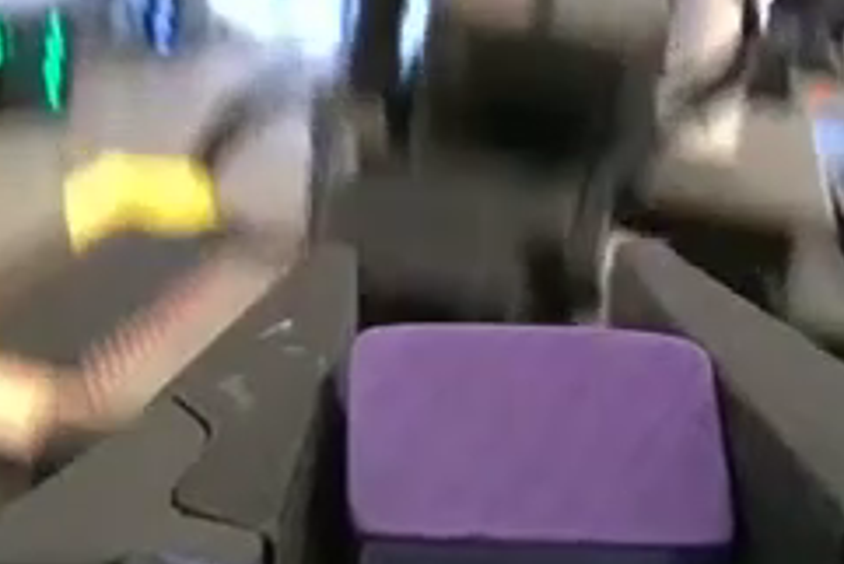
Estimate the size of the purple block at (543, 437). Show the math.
Real span ≈ 2.6 cm
Endpoints: (348, 437), (723, 437)
Apparent span = 723 - 348 = 375 px
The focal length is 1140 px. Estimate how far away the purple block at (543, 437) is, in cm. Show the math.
Distance = focal length * real span / apparent span = 1140 * 2.6 / 375 = 7.9 cm
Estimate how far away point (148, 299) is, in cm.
301.9
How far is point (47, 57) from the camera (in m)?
4.70
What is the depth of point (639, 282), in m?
0.10
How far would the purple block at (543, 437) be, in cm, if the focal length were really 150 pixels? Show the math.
Distance = focal length * real span / apparent span = 150 * 2.6 / 375 = 1.0 cm
